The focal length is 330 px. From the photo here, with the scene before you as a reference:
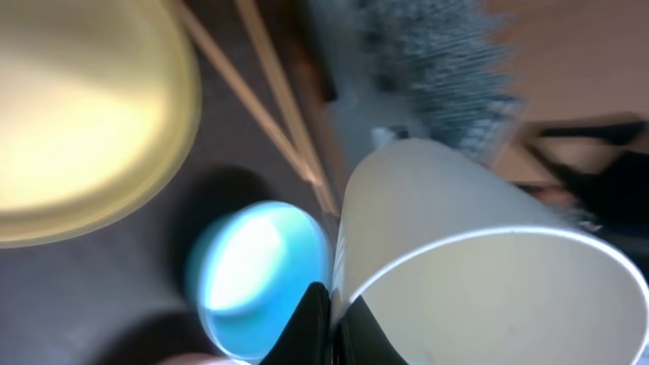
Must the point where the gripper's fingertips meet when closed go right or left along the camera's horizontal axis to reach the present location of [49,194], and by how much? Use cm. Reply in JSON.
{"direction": "left", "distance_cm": 15.9}

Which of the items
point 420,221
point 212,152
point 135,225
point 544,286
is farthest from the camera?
point 212,152

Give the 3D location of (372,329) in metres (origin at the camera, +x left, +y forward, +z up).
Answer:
(-0.009, 0.065, -0.029)

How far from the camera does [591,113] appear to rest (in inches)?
27.81

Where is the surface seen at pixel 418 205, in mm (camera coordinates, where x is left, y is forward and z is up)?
(-21, 78, -5)

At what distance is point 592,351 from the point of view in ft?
0.277

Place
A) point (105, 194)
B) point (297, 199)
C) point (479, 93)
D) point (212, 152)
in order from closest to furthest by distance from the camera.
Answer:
point (105, 194)
point (212, 152)
point (297, 199)
point (479, 93)

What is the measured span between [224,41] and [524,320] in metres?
0.276

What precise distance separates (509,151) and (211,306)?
2.740ft

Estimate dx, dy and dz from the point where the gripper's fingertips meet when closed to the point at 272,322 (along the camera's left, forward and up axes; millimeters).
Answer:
(45, 182, -85)

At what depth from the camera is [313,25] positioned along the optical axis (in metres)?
0.332

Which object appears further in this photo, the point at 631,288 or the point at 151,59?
the point at 151,59

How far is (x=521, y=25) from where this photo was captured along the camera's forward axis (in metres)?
0.684

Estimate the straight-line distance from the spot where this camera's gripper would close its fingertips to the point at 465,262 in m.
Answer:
0.062

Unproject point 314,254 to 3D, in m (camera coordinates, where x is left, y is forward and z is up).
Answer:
(0.011, 0.299, -0.065)

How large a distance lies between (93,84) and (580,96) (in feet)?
2.821

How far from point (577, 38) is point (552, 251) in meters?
0.766

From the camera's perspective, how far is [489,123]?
0.591 metres

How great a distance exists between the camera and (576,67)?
67.7 centimetres

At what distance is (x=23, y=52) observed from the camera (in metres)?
0.180

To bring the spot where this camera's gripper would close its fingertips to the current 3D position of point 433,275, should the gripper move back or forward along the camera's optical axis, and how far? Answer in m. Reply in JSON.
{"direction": "forward", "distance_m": 0.035}

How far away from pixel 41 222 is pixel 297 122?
0.720 ft

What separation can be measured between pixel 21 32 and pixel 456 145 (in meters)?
0.539

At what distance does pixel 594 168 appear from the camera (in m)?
0.223

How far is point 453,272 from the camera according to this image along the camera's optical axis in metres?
0.127

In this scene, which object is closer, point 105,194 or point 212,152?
point 105,194

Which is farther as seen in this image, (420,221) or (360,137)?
(360,137)
